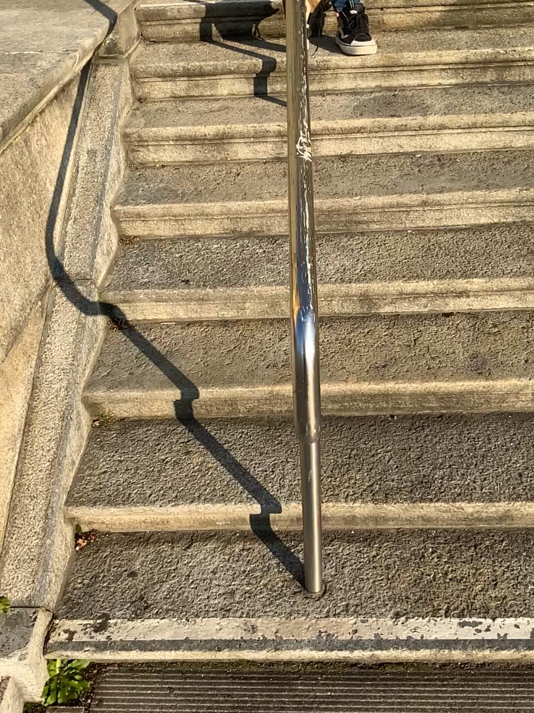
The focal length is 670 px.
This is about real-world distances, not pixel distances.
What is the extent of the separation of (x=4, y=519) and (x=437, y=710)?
1.09 meters

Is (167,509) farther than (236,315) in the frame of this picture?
No

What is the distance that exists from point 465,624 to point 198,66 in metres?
2.09

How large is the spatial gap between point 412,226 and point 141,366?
3.18ft

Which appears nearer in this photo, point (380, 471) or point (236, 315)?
point (380, 471)

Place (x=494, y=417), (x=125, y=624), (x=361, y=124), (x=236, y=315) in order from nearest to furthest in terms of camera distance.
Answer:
1. (x=125, y=624)
2. (x=494, y=417)
3. (x=236, y=315)
4. (x=361, y=124)

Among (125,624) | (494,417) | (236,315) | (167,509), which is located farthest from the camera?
(236,315)

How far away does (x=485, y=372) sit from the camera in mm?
1897

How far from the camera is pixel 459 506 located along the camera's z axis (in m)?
1.70

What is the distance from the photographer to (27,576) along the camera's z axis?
161 centimetres

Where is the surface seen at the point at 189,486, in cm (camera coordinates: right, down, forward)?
(-20, 34, 175)

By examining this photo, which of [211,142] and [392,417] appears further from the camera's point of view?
[211,142]

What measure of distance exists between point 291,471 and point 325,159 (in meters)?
1.12

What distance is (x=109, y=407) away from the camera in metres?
1.91

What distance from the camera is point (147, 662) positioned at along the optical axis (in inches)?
64.7

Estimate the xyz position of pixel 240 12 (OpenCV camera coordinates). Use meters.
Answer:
(-0.11, -1.41, 2.73)

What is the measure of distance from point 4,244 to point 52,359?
353 millimetres

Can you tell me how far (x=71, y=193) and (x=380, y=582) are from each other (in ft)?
4.66

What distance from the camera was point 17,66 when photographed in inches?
70.2

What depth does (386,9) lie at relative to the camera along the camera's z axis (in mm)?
2796

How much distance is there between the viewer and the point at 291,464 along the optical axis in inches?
69.6

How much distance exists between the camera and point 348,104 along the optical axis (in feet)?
7.98

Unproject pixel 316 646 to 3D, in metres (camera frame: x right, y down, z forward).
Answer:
(0.11, 0.65, 1.54)
